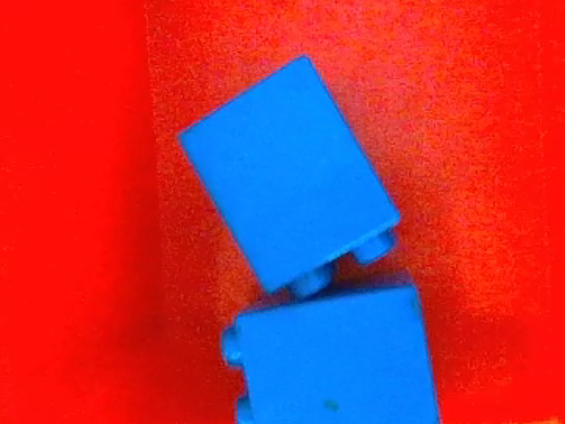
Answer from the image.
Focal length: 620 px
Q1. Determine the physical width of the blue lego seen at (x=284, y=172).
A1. About 3.1 centimeters across.

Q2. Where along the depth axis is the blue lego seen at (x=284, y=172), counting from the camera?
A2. Estimated at 12.7 centimeters.

